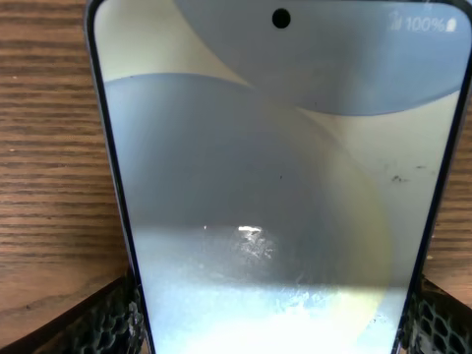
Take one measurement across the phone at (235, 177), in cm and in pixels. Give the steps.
Physical span ≈ 7.4 cm
Edge pixels: (113, 177), (445, 177)
Span in pixels = 445 − 113 = 332 px
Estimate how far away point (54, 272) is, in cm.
9.6
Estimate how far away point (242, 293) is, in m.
0.084
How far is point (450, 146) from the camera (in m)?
0.067
